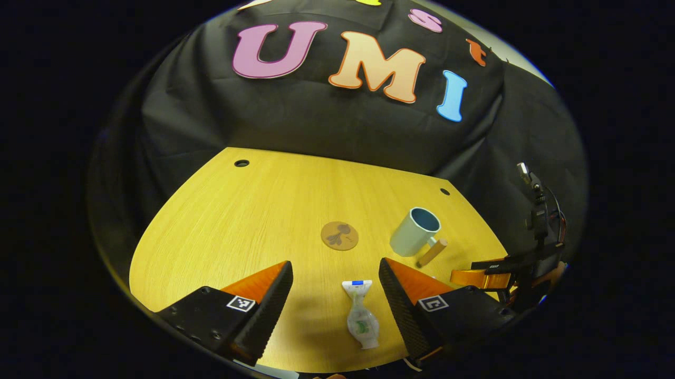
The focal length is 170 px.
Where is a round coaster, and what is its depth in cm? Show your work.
Location: (339, 235)
Endpoints: (320, 236), (358, 236)
Span in the image = 358 - 320 = 38 px
Actual span: about 8.2 cm
Distance from the camera = focal length * actual span / span in the image = 170 * 8.2 / 38 = 36.7 cm
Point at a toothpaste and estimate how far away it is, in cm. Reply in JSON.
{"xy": [359, 316], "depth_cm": 19.2}
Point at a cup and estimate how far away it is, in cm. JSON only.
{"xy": [415, 231], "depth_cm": 28.4}
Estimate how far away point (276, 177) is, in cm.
48.3
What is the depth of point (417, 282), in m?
0.10
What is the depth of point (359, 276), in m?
0.28
